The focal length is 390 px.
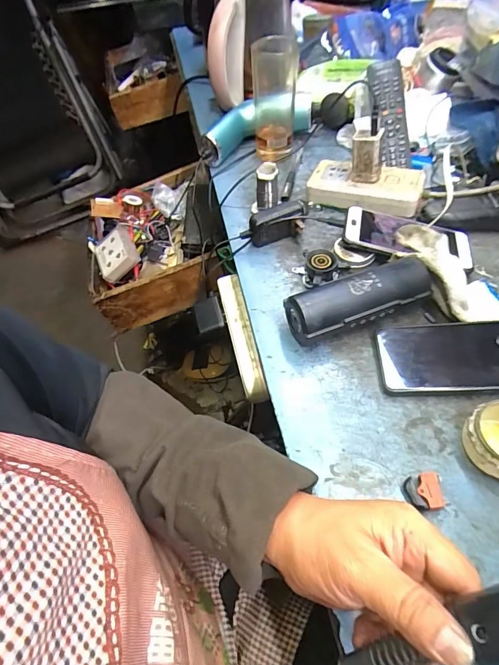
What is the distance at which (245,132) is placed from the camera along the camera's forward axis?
64.6 centimetres

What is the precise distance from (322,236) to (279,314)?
0.490ft

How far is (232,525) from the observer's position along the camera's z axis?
0.264 meters

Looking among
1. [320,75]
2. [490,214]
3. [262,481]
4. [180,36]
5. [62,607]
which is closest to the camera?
[62,607]

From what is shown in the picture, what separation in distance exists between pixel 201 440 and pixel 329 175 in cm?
41.9

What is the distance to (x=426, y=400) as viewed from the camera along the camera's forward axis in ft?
1.229

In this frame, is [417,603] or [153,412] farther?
[153,412]

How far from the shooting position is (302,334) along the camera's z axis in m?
0.403

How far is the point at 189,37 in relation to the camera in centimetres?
88.0

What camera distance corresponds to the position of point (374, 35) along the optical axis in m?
0.703

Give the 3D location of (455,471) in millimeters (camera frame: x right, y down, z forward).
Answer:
(178, 120, 336)

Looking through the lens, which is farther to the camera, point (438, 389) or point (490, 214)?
point (490, 214)

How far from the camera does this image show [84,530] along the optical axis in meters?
0.221

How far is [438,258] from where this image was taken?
1.316 feet

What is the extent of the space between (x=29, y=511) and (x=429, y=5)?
0.975 m

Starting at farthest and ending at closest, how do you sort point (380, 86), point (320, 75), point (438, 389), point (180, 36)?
1. point (180, 36)
2. point (320, 75)
3. point (380, 86)
4. point (438, 389)

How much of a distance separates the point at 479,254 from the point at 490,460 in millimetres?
284

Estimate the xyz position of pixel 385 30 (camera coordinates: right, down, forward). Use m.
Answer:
(0.247, -0.548, 0.706)

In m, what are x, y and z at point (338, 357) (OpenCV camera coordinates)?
(0.093, 0.026, 0.409)

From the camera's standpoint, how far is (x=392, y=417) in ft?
1.199

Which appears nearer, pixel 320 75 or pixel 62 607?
pixel 62 607

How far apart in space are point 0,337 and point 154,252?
0.491 m

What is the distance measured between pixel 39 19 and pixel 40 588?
5.410 feet
